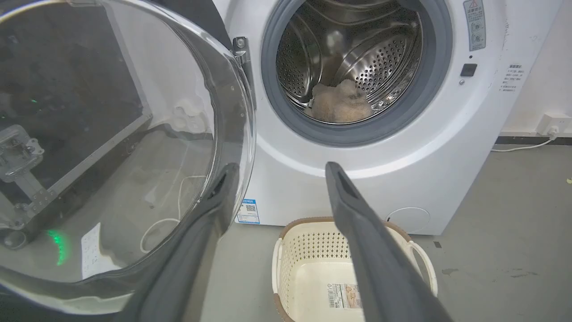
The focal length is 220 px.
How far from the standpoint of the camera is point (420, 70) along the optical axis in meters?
0.411

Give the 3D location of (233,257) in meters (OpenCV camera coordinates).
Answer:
(-0.152, 0.295, 0.631)

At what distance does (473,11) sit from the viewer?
1.077 ft

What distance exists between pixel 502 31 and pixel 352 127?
0.304 meters

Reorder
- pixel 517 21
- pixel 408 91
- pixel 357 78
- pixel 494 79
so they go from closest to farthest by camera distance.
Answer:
pixel 517 21 < pixel 494 79 < pixel 408 91 < pixel 357 78

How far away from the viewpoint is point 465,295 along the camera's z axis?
51.2 cm

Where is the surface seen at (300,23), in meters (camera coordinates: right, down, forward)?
(0.047, -0.423, 0.688)

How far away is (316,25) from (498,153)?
97.3cm

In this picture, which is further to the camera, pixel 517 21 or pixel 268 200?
pixel 268 200

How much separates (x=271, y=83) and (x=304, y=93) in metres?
0.411

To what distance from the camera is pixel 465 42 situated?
1.163ft

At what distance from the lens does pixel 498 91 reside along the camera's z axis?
1.223ft

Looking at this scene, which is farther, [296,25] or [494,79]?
[296,25]

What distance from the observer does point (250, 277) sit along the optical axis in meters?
0.581

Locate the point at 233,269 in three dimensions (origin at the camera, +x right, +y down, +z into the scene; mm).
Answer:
(-147, 316, 605)

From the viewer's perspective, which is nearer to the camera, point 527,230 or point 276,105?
point 276,105

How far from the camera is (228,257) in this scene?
0.632 metres

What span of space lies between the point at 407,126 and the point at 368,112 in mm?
159

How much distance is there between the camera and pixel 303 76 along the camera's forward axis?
79.4 centimetres

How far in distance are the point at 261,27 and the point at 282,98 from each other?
0.440 ft

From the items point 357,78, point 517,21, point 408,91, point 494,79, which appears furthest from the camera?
point 357,78

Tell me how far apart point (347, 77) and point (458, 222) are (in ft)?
1.947

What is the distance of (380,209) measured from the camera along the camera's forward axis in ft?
1.890
